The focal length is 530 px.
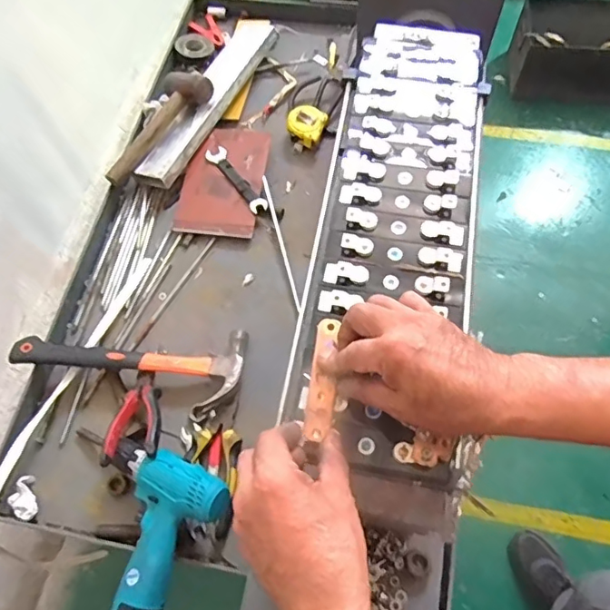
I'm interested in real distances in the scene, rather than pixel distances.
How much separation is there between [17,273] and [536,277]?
4.731 feet

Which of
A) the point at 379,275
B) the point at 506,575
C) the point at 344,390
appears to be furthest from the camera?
the point at 506,575

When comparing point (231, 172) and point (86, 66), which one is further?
point (86, 66)

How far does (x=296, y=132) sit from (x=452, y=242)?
497 mm

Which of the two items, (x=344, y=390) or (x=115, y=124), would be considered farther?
(x=115, y=124)

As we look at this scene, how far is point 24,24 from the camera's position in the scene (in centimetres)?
126.3

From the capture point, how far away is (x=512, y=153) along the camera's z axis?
72.55 inches

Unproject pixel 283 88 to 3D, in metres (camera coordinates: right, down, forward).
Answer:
(-0.040, -0.408, 0.995)

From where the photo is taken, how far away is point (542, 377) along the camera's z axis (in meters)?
0.356

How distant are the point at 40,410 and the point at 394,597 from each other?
543 millimetres

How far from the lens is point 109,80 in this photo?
1.594 metres

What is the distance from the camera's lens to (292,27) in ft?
3.567

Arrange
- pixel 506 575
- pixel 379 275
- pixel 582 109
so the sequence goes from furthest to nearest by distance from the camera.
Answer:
pixel 582 109
pixel 506 575
pixel 379 275

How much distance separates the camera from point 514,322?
1.535m

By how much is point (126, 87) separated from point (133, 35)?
0.532 feet

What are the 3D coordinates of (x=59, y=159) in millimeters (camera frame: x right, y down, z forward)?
(-651, -386, 1401)

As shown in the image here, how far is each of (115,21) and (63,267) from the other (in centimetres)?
77.4

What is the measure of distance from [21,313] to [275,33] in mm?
907

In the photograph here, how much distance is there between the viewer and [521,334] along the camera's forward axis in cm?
152.4

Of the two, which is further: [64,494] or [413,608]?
[64,494]

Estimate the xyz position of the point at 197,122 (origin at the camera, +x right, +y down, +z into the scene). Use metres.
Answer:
(-0.188, -0.319, 0.925)

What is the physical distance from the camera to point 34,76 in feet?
4.210

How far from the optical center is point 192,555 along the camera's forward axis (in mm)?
679
